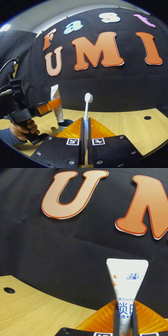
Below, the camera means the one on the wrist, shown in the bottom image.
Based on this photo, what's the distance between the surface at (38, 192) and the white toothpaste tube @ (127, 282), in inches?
32.2 in
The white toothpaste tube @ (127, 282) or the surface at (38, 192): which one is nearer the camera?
the white toothpaste tube @ (127, 282)
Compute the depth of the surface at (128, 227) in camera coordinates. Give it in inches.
18.5 in
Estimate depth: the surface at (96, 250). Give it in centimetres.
52.0 cm
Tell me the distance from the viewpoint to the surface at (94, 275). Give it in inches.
20.8 in
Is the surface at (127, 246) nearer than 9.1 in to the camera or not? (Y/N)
N
